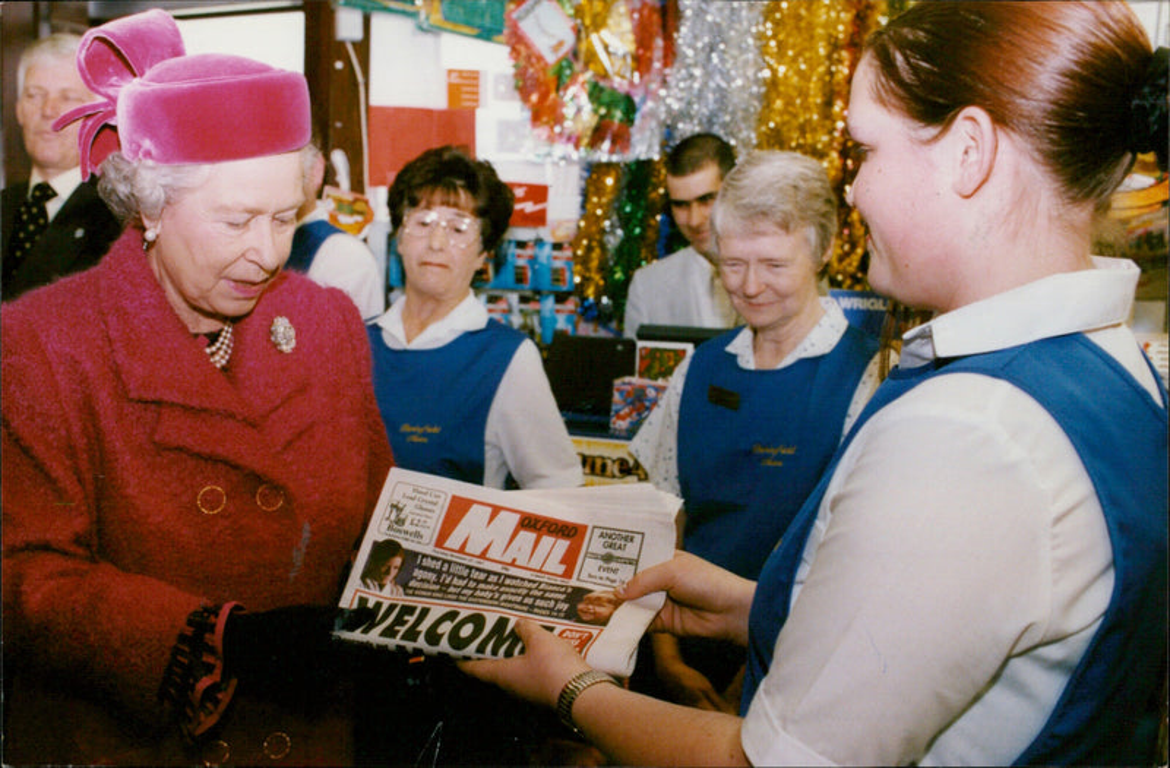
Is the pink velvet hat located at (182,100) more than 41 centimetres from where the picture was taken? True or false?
true
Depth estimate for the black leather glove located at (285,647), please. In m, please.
0.980
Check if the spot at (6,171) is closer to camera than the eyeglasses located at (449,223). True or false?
true
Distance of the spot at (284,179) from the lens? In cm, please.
101.5
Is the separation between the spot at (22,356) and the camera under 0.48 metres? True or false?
false
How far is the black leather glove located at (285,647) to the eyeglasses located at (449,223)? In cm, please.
69.7
